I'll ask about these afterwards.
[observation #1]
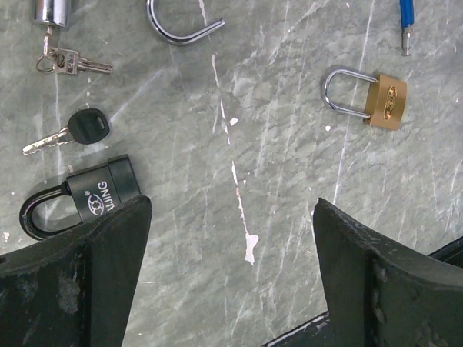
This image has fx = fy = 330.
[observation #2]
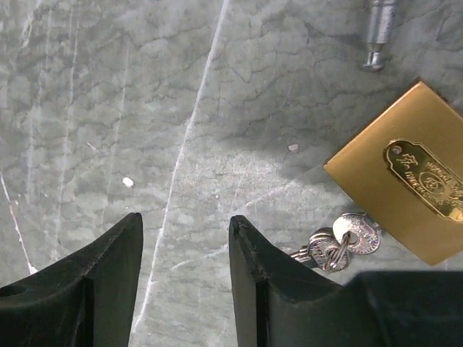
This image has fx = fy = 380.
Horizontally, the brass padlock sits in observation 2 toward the right.
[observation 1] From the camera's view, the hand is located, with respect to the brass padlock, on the left.
